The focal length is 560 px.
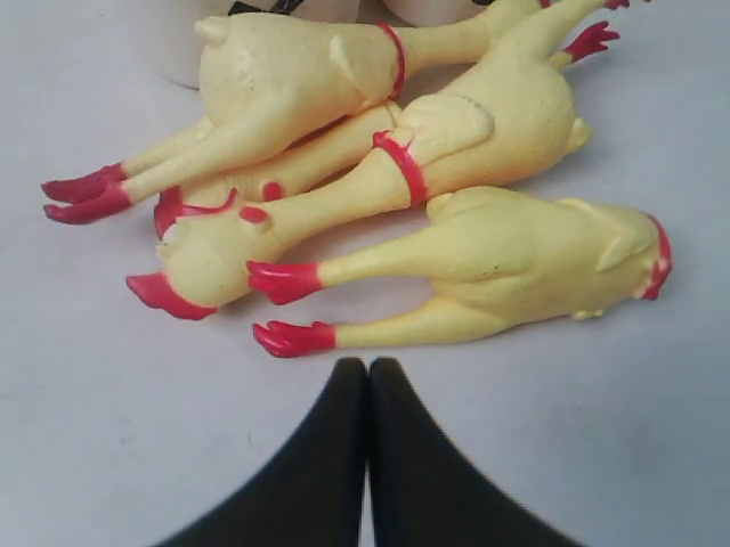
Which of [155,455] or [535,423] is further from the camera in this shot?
[535,423]

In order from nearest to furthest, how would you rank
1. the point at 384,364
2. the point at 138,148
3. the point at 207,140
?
the point at 384,364 → the point at 207,140 → the point at 138,148

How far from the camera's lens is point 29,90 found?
38.1cm

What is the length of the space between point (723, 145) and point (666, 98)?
56 millimetres

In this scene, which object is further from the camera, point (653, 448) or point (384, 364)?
point (653, 448)

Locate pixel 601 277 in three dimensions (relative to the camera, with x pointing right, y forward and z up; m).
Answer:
(0.126, 0.298, -0.016)

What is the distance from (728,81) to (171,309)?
0.476 m

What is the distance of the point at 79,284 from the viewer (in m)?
0.323

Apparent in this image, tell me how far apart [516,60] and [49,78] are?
309mm

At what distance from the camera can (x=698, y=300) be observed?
0.367 m

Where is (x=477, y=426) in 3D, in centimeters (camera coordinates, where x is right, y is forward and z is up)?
(6.3, 31.2, -9.9)

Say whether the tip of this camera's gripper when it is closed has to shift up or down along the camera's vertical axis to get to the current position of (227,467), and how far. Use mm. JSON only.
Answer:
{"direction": "down", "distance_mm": 80}

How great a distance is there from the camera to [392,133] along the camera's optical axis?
324 mm

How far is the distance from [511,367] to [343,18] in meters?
0.258

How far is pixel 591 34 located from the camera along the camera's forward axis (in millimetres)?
412

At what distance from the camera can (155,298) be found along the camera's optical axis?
283 mm

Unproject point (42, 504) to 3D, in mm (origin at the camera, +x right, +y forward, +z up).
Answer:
(-153, 270, -122)

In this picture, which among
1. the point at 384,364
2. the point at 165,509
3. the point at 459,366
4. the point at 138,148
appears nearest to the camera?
the point at 384,364

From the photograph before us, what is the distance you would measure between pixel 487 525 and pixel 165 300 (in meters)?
0.248

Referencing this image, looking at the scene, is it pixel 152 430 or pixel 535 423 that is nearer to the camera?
pixel 152 430

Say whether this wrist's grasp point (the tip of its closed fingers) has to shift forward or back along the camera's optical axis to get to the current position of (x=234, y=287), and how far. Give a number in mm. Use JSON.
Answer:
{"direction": "forward", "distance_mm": 169}

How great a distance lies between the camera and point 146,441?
288 mm

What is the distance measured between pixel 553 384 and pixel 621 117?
0.229 m

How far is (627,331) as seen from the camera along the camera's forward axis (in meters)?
0.350

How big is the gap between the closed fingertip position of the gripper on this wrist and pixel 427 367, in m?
0.211

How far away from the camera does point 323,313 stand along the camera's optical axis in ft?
1.088

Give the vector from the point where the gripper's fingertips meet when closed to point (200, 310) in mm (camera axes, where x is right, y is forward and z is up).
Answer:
(-85, 169, 0)
